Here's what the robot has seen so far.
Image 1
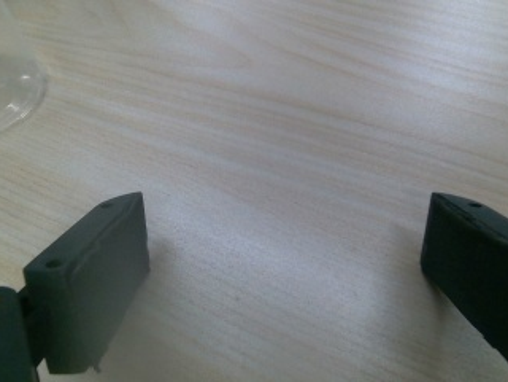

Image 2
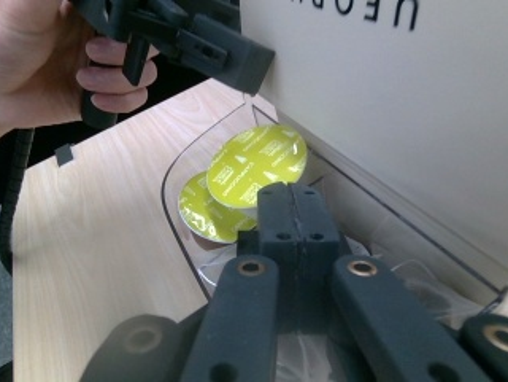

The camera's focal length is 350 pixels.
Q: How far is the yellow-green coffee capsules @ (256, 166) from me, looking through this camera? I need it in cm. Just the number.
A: 17.0
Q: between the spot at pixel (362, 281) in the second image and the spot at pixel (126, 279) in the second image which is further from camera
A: spot at pixel (126, 279) in the second image
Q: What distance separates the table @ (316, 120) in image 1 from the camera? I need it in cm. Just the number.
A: 13.0
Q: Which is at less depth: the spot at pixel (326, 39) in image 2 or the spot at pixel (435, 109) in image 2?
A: spot at pixel (435, 109) in image 2
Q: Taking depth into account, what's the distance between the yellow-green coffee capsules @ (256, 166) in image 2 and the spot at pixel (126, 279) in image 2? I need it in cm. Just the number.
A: 18.2
